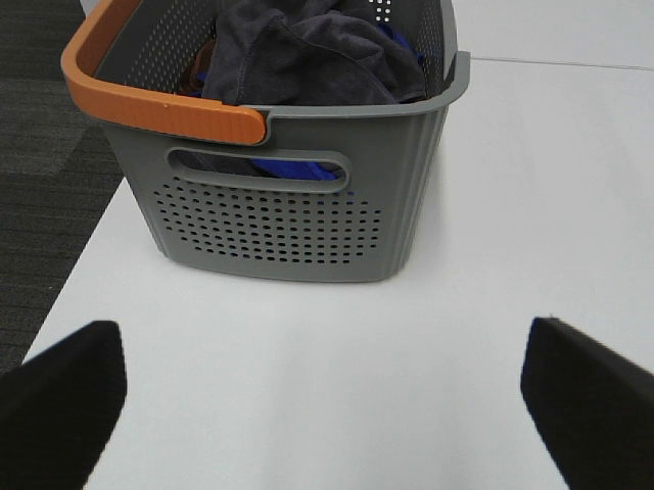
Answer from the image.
<question>How far to the left or right of where the gripper is pointing is the blue cloth located at x=295, y=168 (meters)? Reply in plain English.</question>
<answer>The horizontal offset in the image from the tool tip to the blue cloth located at x=295, y=168 is 0.021 m to the left.</answer>
<question>The orange handle located at x=162, y=107, the towel located at x=306, y=52: which is nearer to the fingertips? Reply in plain English.</question>
<answer>The hand is nearer to either the orange handle located at x=162, y=107 or the towel located at x=306, y=52, and that one is the orange handle.</answer>
<question>0.1 m forward along the gripper axis — would that still leave it short of the blue cloth located at x=295, y=168?</question>
<answer>Yes</answer>
